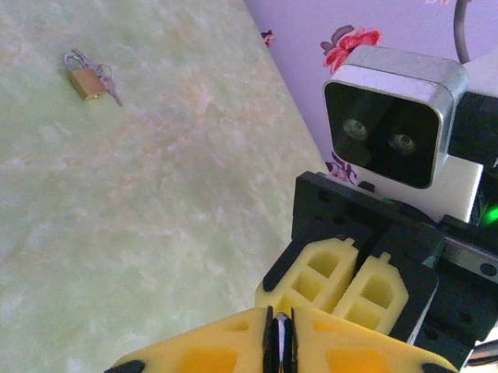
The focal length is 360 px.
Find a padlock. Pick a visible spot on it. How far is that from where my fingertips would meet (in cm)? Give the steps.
Where the fingertips would meet: at (281, 302), depth ≈ 9.5 cm
Padlock: at (85, 80), depth ≈ 31.9 cm
Forward = object depth - fingertip depth = 31.9 - 9.5 = 22.4 cm
Right of the fingertips ≈ -17.1 cm
Down from the fingertips ≈ -12.6 cm
Total distance = √(forward² + right² + down²) = √(22.4² + (-17.1)² + (-12.6)²) = 30.9 cm
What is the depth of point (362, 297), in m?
0.128
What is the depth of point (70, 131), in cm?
29.7
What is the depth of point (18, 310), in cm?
22.1
